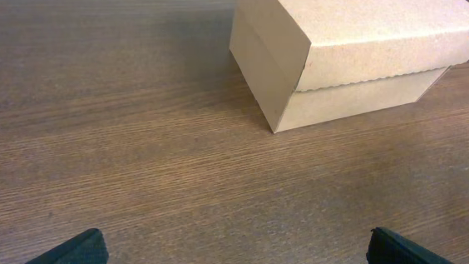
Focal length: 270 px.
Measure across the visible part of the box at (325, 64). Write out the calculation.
True size ~ 21.3 cm
Edges: (239, 64), (455, 64)
Size in pixels = 455 - 239 = 216 px
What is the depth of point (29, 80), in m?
0.25
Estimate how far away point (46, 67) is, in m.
0.26
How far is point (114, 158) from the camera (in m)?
0.22
